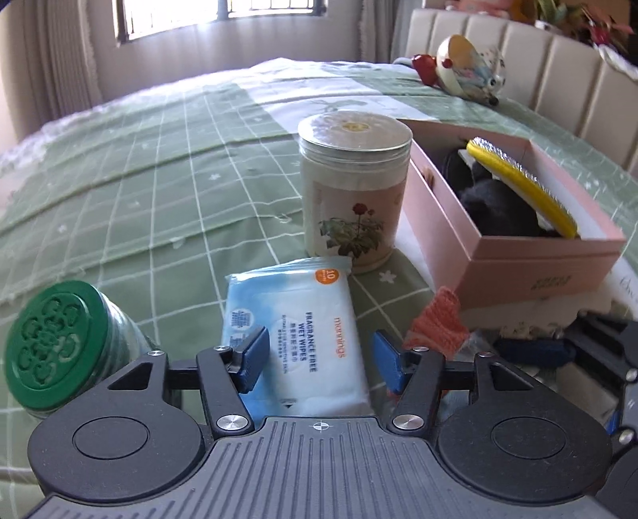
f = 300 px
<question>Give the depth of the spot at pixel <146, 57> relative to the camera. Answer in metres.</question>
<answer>1.26</answer>
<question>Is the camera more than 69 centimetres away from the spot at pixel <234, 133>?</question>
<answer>no</answer>
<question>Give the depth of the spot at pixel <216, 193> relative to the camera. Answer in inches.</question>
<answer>11</answer>
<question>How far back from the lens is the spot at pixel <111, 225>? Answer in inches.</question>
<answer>10</answer>
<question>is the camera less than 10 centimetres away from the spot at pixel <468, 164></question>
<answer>no</answer>
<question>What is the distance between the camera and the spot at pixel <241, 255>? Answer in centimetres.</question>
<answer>22</answer>
